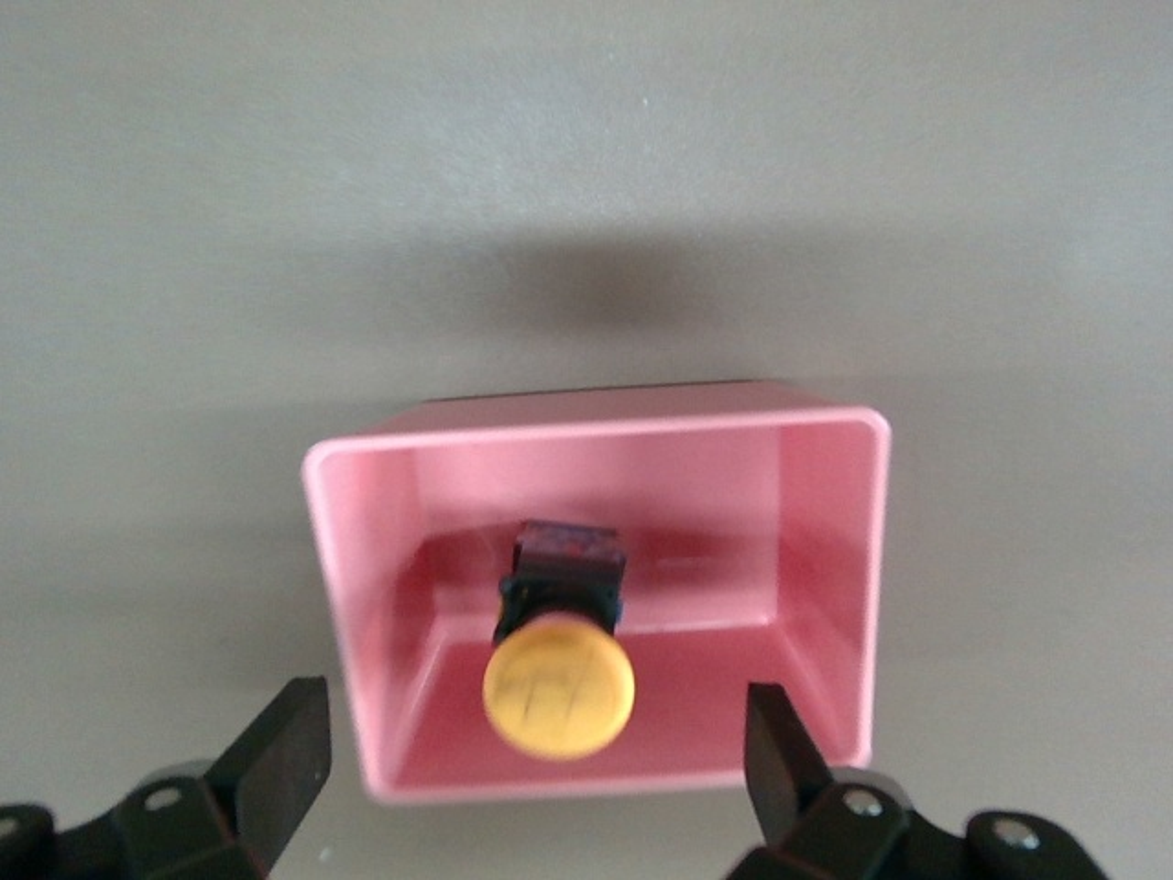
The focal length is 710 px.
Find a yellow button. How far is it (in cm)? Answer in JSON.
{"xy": [559, 679], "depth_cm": 17.8}
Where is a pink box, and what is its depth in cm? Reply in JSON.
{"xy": [739, 490], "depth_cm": 25.5}
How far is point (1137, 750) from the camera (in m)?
0.290
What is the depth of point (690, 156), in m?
0.226
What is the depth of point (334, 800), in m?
0.290
